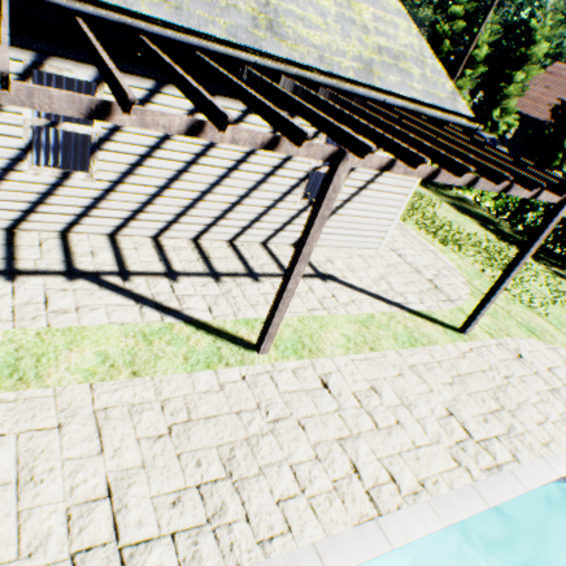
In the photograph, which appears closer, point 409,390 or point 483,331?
point 409,390

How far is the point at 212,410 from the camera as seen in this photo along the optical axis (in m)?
4.90

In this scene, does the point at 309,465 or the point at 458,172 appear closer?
the point at 309,465

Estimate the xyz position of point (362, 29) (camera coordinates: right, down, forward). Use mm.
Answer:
(1407, -4589, 7971)

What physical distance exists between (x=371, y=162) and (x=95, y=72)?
4.06 m

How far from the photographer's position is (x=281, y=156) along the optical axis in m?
8.00

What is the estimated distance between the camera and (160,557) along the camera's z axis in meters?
3.40

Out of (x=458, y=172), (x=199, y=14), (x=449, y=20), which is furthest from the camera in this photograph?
(x=449, y=20)

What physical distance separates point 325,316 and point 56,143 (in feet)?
17.4

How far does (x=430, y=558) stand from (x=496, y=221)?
14618 mm

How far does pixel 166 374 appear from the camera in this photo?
5.11 meters

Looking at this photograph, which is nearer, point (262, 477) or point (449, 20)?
point (262, 477)

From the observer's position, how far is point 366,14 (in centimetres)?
815

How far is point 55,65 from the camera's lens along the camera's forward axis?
216 inches

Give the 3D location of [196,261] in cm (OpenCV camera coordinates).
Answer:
(-161, -38, 756)

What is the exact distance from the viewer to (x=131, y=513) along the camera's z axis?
3.61m

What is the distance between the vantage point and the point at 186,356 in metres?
5.50

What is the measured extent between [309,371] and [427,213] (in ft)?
36.3

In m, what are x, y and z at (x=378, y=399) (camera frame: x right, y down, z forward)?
(1.37, 1.72, 6.16)

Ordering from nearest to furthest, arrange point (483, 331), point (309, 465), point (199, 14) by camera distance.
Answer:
1. point (309, 465)
2. point (199, 14)
3. point (483, 331)

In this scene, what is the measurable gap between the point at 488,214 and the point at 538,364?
1099 cm

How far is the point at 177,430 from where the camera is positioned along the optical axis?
4.50 meters

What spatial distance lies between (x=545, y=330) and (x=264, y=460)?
8.62 meters
